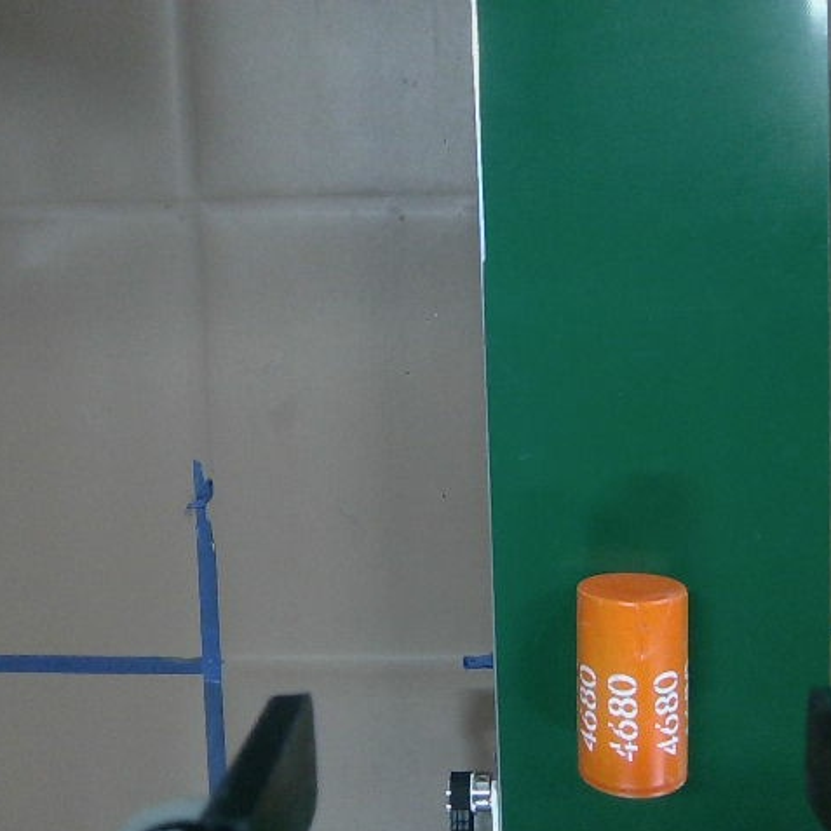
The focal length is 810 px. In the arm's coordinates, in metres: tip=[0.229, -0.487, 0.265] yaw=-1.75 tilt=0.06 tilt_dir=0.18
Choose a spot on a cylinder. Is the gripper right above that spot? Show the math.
Cylinder: at (635, 692)
Spot straight below the gripper: (536, 535)
Gap right in the picture ≈ 0.036 m
Gap up in the picture ≈ -0.055 m
Picture right, in the arm's axes = (cos(yaw), sin(yaw)) = (cos(-1.75), sin(-1.75)) = (-0.178, -0.984)
Picture up, in the arm's axes = (-sin(yaw), cos(yaw)) = (0.984, -0.178)
Move = gap right · picture right + gap up · picture up = 0.036 · (-0.178, -0.984) + (-0.055) · (0.984, -0.178) = (-0.061, -0.026) m
Goal = tip + move = (0.229, -0.487) + (-0.061, -0.026) = (0.168, -0.513) m
Length of the move = √((-0.061)² + (-0.026)²) = 0.066 m
Lined up (within 0.02 m)? 0.066 ≥ 0.02, so no
